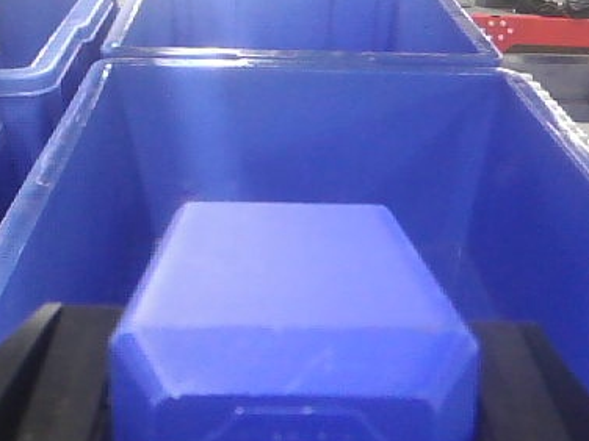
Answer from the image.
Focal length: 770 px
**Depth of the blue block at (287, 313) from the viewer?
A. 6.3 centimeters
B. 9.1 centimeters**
B

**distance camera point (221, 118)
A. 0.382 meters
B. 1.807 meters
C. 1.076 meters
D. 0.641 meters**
D

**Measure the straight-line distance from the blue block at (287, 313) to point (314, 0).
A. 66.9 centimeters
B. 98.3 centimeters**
B

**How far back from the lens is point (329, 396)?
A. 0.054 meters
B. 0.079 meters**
B

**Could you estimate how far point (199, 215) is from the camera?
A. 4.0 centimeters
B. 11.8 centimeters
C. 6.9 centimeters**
B

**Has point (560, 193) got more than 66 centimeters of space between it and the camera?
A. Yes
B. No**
B

